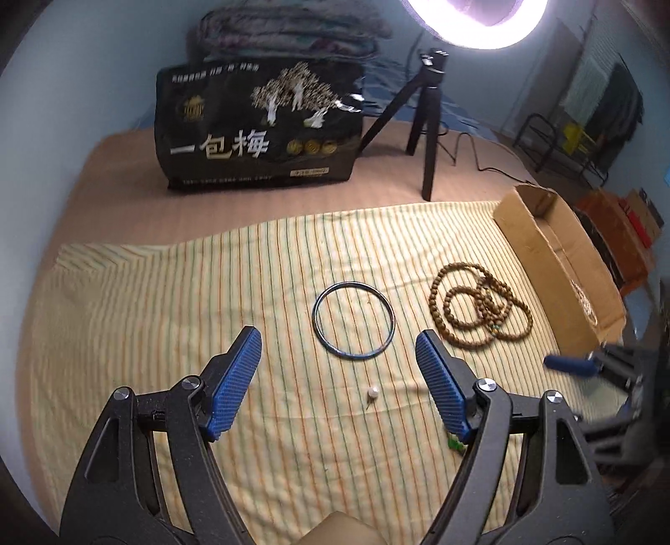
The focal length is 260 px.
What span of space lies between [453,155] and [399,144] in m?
0.114

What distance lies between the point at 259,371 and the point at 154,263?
147 millimetres

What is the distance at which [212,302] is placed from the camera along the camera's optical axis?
20.1 cm

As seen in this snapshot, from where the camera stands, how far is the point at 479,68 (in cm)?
119.5

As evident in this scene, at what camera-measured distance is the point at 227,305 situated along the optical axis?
0.202 meters

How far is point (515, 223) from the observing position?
0.285 m

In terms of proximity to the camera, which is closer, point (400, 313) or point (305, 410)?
point (305, 410)

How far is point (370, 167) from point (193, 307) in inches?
11.60

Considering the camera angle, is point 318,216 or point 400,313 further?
point 318,216

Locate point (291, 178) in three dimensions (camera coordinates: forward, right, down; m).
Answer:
(0.294, -0.053, -0.104)

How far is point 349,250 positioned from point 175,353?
0.608 ft

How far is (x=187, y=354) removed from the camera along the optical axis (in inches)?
6.74

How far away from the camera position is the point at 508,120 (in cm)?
154.8

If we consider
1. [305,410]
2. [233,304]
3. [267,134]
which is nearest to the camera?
[305,410]

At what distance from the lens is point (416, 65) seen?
1210 mm

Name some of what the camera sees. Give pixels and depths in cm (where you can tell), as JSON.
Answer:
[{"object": "small pearl stud", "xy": [372, 393], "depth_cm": 17.9}, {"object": "dark thin bangle", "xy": [354, 320]}, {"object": "black tripod", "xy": [431, 124], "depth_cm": 27.8}, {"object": "black snack bag", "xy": [260, 126], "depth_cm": 24.1}, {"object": "box", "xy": [540, 247], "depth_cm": 24.5}, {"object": "long brown bead strand", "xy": [482, 308]}]

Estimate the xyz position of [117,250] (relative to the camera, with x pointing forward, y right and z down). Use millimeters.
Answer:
(203, -235, -16)

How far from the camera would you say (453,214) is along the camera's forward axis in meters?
0.319
